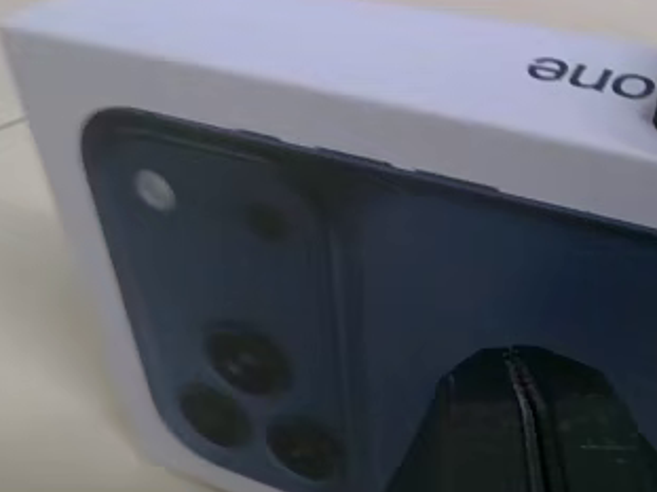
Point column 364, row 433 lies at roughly 5 inches from the camera.
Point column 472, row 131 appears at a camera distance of 4 inches.
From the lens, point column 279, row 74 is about 4 inches away.
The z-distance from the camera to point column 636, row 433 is 3 inches.
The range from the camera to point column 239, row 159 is 4 inches.
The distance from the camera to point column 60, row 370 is 7 inches.
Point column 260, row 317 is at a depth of 5 inches.
